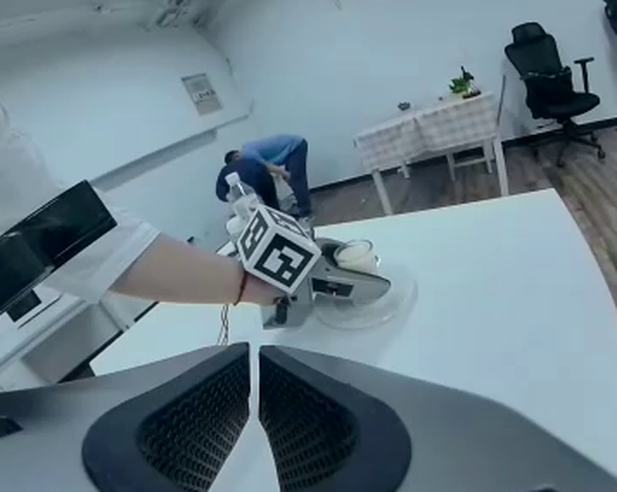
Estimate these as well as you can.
Find the depth of the point at x=69, y=87. Approx. 1.54 m
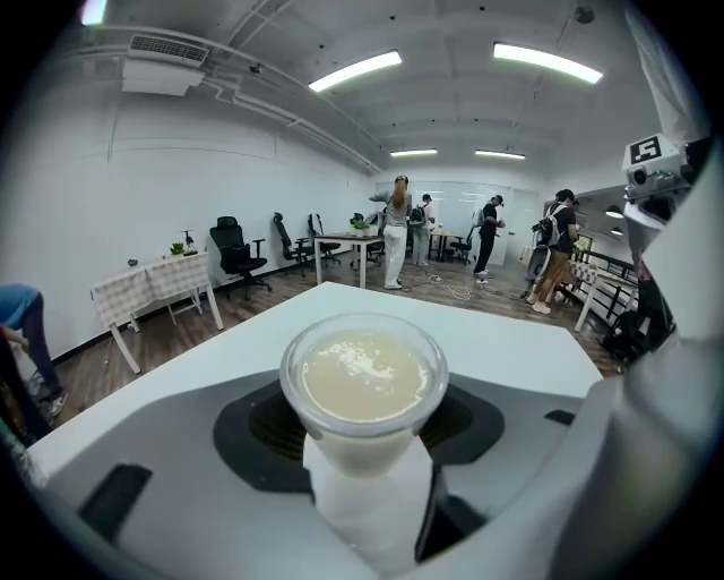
Find the depth of the point at x=449, y=305. Approx. 2.01 m
